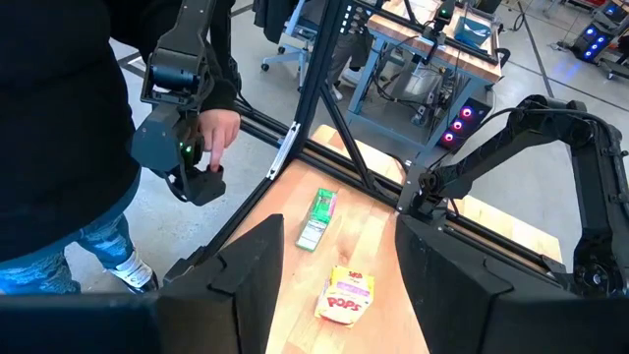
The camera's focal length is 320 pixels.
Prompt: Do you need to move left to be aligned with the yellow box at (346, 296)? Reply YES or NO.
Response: NO

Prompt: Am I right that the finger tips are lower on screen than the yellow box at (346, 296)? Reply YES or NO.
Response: NO

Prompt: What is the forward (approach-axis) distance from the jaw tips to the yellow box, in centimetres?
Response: 31.5

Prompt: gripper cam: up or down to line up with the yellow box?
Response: down

